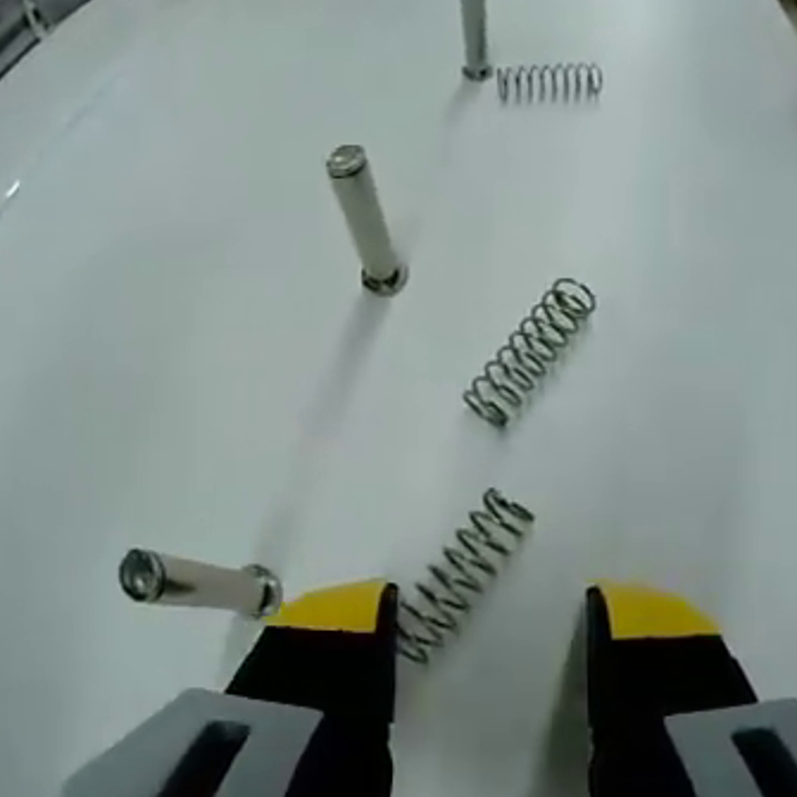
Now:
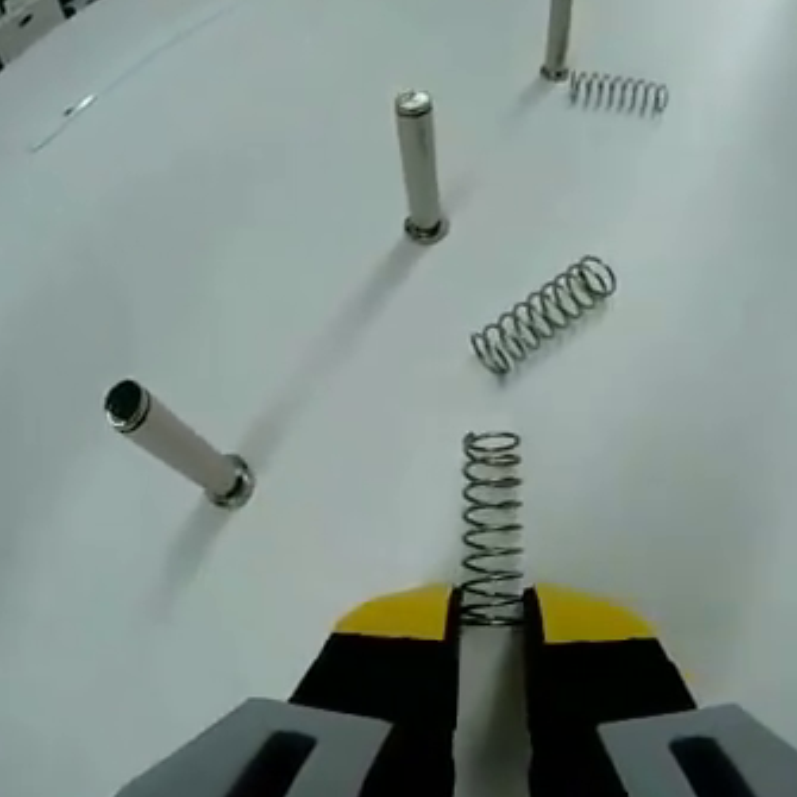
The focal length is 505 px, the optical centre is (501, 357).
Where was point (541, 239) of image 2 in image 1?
[505, 263]
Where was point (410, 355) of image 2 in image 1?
[401, 422]
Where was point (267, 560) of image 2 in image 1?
hidden
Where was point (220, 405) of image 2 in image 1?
[222, 514]
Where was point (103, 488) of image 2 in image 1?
[131, 621]
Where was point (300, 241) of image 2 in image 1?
[257, 318]
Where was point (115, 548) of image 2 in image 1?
[162, 677]
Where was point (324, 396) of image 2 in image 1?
[325, 483]
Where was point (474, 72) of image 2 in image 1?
[394, 89]
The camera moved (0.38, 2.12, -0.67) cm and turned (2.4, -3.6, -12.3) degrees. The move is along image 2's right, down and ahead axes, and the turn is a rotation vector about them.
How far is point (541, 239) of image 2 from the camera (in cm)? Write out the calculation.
Same point in image 1: (505, 263)
Lens distortion: small
With the camera's turn undone = (505, 263) rotated by (-2.4, 3.6, 12.3) degrees = (554, 291)
Disparity in y = 291 - 239 = 52 px
Pixels from centre = 291 - 357 = -66 px
Depth = (focal length * move down - pixels from centre * move ahead) / disparity = (505 * 2.12 - (-66) * (-0.67)) / 52 = (1070.6 - 44.22) / 52 = 1026.38 / 52 = 19.7 cm
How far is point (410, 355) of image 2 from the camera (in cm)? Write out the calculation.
Same point in image 1: (401, 422)
Lens distortion: small
With the camera's turn undone = (401, 422) rotated by (-2.4, 3.6, 12.3) degrees = (419, 423)
Disparity in y = 423 - 355 = 68 px
Pixels from centre = 423 - 357 = 66 px
Depth = (focal length * move down - pixels from centre * move ahead) / disparity = (505 * 2.12 - 66 * (-0.67)) / 68 = (1070.6 - (-44.22)) / 68 = 1114.82 / 68 = 16.4 cm
